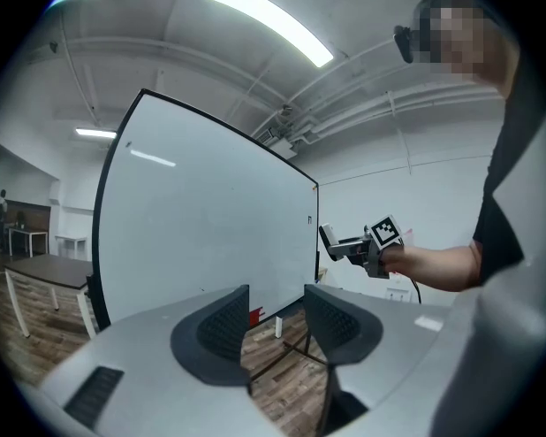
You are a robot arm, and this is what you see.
(1) what depth is the board at [209, 233] at
No need to be exact.
Solution: Maybe 44 cm.
(2) What's the depth of point [295, 152] in this frame? No need to be exact.
Solution: Maybe 250 cm.
(3) Point [227, 226] further away than point [315, 167]?
Solution: Nope
(4) How far does point [288, 306] lie from the point of view of this shot? No need to be exact.
Solution: Close to 75 cm.
(5) am i right that point [293, 157] is further from camera than point [362, 241]
Solution: Yep
(6) Now find how far point [293, 157] is from the board at [209, 233]. No need to be exact.
Solution: Estimated: 285 cm.
